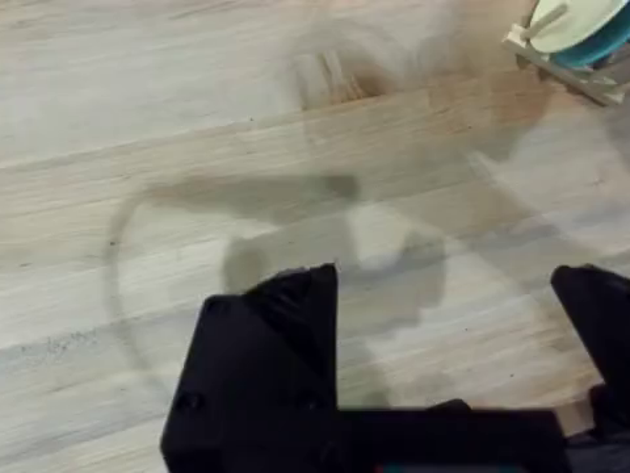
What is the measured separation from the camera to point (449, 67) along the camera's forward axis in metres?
0.43

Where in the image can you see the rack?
(559, 72)

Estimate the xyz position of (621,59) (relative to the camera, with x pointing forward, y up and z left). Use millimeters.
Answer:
(449, 170, -296)

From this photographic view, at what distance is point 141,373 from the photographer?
0.41 meters

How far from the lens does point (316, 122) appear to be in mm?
416

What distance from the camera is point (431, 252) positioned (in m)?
0.43

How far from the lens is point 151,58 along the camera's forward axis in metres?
0.40

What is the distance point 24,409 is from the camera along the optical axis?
15.66 inches

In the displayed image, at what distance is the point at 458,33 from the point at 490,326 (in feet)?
0.89

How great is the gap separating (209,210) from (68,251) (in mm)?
115

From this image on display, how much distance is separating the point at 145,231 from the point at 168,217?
22 millimetres

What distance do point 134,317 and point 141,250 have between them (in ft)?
0.18

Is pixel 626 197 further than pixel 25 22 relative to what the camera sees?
Yes

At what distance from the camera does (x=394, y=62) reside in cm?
42.2

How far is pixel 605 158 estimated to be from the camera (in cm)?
45.2

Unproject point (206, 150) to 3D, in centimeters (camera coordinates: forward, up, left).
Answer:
(40.6, 7.2, 9.0)

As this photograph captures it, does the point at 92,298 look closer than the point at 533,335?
Yes

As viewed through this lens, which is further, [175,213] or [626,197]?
[626,197]
